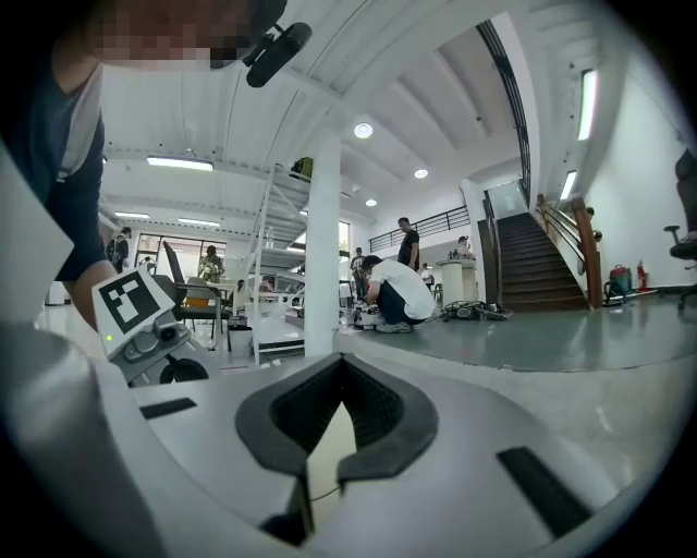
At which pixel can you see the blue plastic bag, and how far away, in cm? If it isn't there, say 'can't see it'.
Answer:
can't see it
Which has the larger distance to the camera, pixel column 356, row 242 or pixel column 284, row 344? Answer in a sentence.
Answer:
Comparing pixel column 356, row 242 with pixel column 284, row 344, the object at greater depth is pixel column 356, row 242.
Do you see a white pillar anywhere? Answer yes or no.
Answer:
Yes
